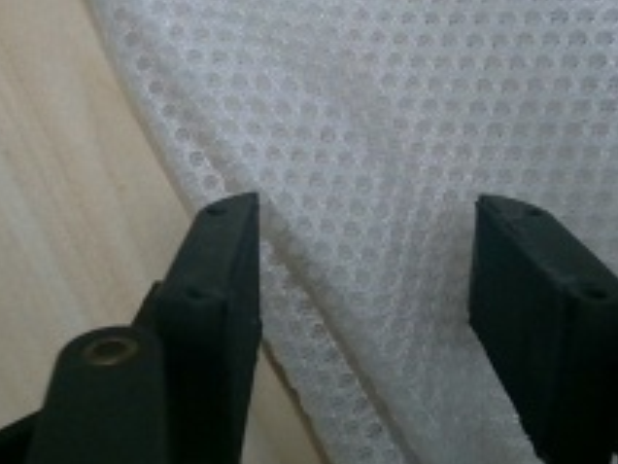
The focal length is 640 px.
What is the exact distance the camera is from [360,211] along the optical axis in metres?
0.116

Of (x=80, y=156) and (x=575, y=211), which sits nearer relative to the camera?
(x=575, y=211)

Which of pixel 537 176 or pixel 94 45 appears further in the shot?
pixel 94 45

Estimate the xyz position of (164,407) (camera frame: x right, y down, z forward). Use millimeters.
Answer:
(-14, 17, 61)

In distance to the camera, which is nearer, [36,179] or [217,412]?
[217,412]

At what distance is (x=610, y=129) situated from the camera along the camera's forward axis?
4.46 inches

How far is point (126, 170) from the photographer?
122 mm

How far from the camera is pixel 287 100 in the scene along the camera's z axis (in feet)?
0.390

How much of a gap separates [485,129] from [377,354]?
0.041 metres

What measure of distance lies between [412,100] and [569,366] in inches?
2.35

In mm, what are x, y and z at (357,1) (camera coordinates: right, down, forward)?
(9, -45, 121)

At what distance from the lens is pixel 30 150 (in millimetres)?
123

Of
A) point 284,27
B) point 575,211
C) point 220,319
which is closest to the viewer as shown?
point 220,319

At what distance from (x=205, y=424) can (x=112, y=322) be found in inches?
2.07

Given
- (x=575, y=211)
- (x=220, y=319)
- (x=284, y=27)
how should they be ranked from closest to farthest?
(x=220, y=319) < (x=575, y=211) < (x=284, y=27)

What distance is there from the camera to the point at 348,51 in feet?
0.393

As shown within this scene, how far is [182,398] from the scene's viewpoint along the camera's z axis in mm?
73

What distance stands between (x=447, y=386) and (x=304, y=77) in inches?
2.42

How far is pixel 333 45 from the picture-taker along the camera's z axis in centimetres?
12.0

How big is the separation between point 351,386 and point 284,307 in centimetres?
1.9

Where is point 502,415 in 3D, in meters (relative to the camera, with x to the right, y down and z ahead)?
(0.029, 0.028, 0.096)

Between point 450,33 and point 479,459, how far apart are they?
76 mm

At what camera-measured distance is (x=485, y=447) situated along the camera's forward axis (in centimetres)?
9.6
